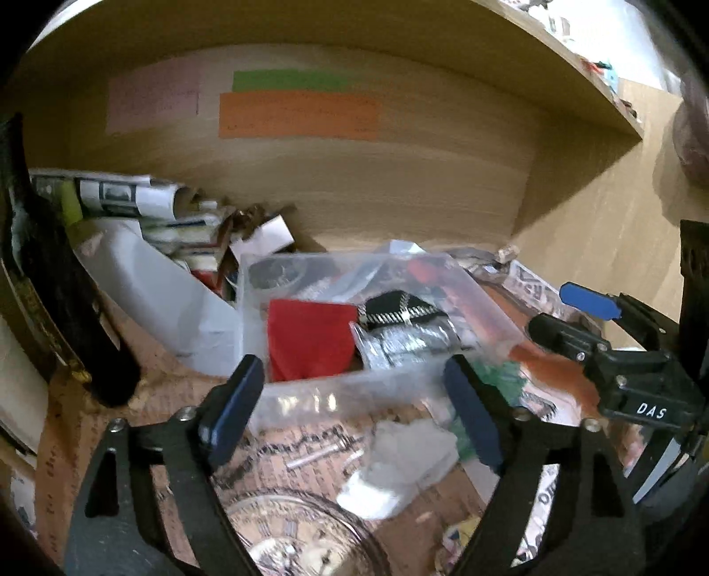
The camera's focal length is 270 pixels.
Distance between the white soft wad at x=399, y=465 and the point at x=243, y=345 please
Use cm. Just the number.
13.4
So how far away from us is the red velvet pouch at x=310, y=337 in this picture? Use cm. Just the number.
21.6
Which sits further from the lens, the point at x=161, y=391 or the white soft wad at x=399, y=465?
point at x=161, y=391
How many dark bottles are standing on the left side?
There is one dark bottle on the left.
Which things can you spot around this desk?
I can see a dark bottle, a clear plastic bin with a red cloth item inside, a crumpled white wad, a pile of papers, colored paper notes and black gripper parts.
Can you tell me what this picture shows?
It shows a cluttered wooden desk nook seen from behind a black gripper, with assorted items gathered on a brown printed surface beneath a curved shelf.
What distance is the point at x=488, y=228 from the camera at? Use cm. Just the number.
46.4
